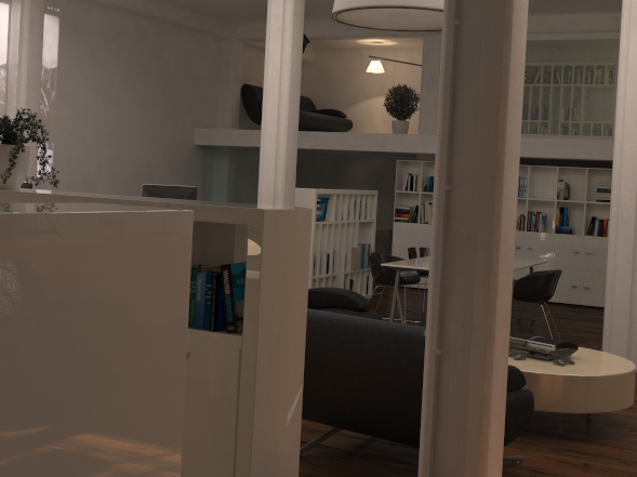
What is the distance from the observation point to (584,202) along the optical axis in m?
17.2

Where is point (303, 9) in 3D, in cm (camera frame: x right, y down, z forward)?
(-21, -322, 1334)

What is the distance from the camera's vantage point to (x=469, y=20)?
17.9 ft

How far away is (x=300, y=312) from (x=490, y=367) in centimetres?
118

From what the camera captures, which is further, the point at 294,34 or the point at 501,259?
the point at 294,34

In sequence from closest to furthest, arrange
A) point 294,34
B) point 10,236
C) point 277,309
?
1. point 10,236
2. point 277,309
3. point 294,34

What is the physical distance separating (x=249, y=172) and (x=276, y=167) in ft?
23.0

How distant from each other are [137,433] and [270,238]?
4.23ft

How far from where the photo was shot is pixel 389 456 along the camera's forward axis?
7341 mm

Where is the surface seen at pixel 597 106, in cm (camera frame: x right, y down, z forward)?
(514, -243, 1767)

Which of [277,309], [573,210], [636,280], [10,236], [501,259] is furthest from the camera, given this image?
[573,210]

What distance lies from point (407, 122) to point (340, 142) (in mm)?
1828

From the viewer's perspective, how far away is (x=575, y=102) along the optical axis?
1784 cm

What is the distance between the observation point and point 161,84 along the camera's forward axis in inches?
752

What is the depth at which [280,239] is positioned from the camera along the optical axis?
4.91 meters

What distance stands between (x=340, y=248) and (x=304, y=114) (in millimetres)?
6845

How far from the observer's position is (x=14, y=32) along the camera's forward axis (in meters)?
15.2

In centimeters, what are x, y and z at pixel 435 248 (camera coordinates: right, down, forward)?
(68, 6, 560)

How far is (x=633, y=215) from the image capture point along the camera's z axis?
1115 cm

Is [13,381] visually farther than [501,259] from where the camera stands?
No

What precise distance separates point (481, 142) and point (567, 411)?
11.1ft

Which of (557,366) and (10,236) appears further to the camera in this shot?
(557,366)

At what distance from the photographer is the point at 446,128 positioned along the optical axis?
5.54 m
